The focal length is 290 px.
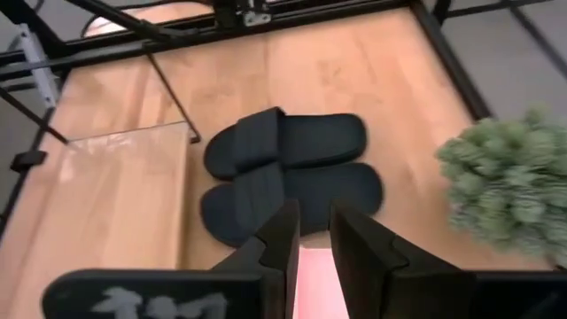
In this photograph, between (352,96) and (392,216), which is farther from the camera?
(352,96)

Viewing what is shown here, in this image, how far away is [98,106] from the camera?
549mm

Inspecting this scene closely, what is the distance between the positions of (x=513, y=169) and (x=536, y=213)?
40 mm

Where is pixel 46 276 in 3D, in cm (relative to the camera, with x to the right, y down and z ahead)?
(-29.2, 14.1, 34.8)

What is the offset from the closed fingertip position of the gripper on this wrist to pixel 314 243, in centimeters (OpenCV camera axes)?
(2.7, 8.7, 26.0)

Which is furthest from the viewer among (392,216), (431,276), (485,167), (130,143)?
(130,143)

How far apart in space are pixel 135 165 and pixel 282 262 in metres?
0.412

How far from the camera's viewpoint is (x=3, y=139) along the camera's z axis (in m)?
0.538

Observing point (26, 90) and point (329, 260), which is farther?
point (26, 90)

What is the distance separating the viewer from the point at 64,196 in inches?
15.89

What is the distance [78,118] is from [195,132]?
0.832 feet

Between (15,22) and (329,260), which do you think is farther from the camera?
(15,22)

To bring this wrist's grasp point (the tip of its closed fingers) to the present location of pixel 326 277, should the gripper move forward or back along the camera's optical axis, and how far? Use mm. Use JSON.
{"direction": "forward", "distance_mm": 210}

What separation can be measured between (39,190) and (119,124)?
0.161 meters

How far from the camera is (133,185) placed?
397 millimetres

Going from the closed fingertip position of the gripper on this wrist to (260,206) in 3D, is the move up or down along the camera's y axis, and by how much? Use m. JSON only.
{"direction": "down", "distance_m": 0.036}

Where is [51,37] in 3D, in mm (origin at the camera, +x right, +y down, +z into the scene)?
(-463, -245, 564)

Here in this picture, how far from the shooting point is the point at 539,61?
1584 mm

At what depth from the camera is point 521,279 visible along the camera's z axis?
0.112 feet

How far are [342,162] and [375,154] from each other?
0.059 m

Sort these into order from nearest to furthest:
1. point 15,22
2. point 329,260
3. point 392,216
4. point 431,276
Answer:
point 431,276 < point 329,260 < point 392,216 < point 15,22

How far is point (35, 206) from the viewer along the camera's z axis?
44.7 centimetres

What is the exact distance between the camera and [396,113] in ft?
1.473

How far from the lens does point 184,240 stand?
390mm

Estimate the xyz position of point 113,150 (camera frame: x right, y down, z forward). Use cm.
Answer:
(-25.8, -1.7, 43.1)

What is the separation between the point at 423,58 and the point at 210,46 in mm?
413

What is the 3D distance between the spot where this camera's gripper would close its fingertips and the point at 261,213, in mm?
237
